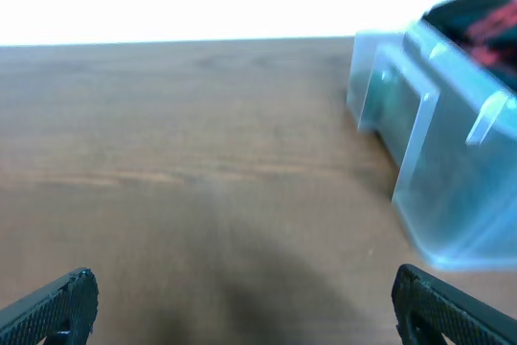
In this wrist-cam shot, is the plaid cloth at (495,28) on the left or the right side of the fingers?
right

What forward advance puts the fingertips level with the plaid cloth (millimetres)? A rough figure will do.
203 millimeters

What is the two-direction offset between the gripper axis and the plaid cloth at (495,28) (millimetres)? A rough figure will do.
right by 207 millimeters, up by 68 millimeters

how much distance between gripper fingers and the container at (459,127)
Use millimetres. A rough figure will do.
176 millimeters

